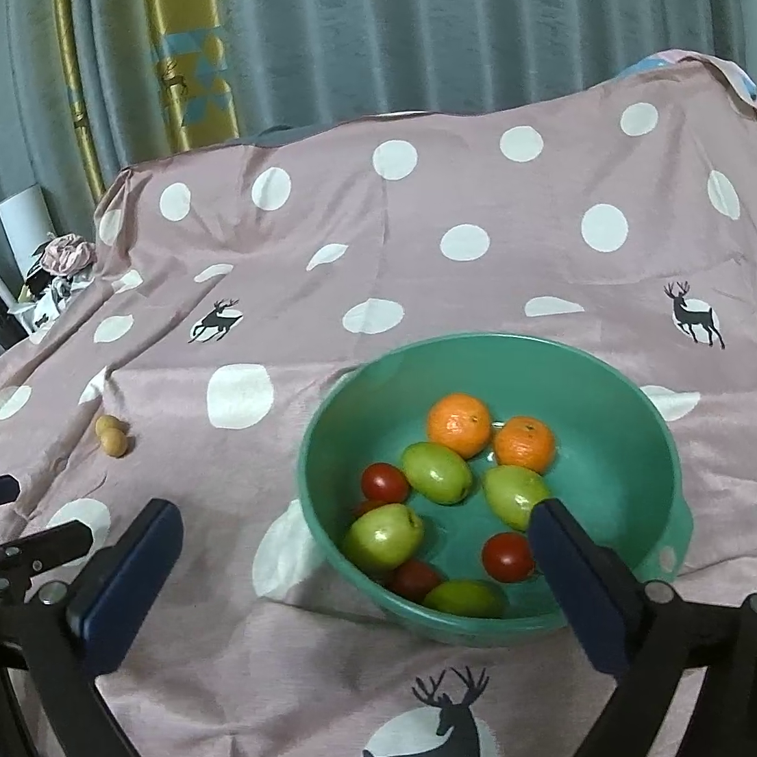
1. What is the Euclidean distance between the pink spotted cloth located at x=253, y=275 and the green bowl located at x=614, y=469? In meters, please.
0.546 m
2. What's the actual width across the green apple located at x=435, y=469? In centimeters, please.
3.4 cm
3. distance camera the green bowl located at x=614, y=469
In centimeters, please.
23.4 cm
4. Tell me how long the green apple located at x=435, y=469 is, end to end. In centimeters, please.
4.9 cm
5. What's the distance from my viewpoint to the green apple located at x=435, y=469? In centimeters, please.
25.7 cm
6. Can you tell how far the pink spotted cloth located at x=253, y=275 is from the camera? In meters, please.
0.610 m
